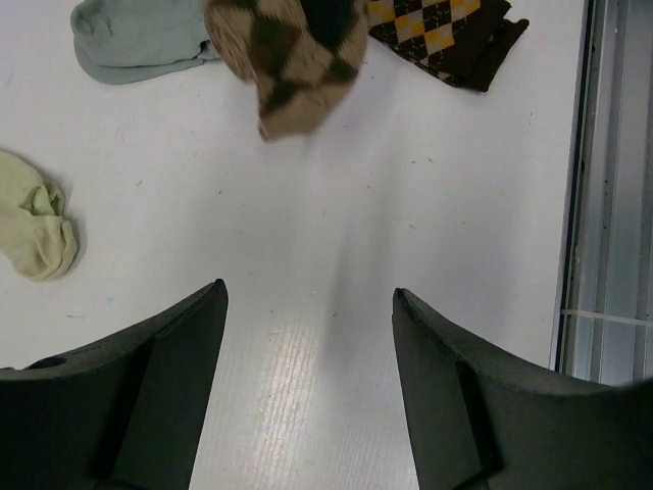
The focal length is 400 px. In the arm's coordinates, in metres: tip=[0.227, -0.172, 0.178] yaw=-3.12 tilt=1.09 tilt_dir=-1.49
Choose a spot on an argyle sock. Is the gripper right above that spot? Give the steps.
Argyle sock: at (302, 63)
Spot straight below the gripper: (342, 314)
Gap right in the picture: about -0.010 m
Gap up in the picture: about 0.121 m
Picture right, in the arm's axes = (cos(yaw), sin(yaw)) = (cos(-3.12), sin(-3.12)) = (-1.000, -0.022)
Picture up, in the arm's axes = (-sin(yaw), cos(yaw)) = (0.022, -1.000)
Move = gap right * picture right + gap up * picture up = -0.010 * (-1.000, -0.022) + 0.121 * (0.022, -1.000) = (0.013, -0.121) m
New position = tip + move = (0.227, -0.172) + (0.013, -0.121) = (0.240, -0.293) m
Distance to move = sqrt(0.013^2 + (-0.121)^2) = 0.122 m
Lined up (within 0.02 m)? 0.122 >= 0.02, so no
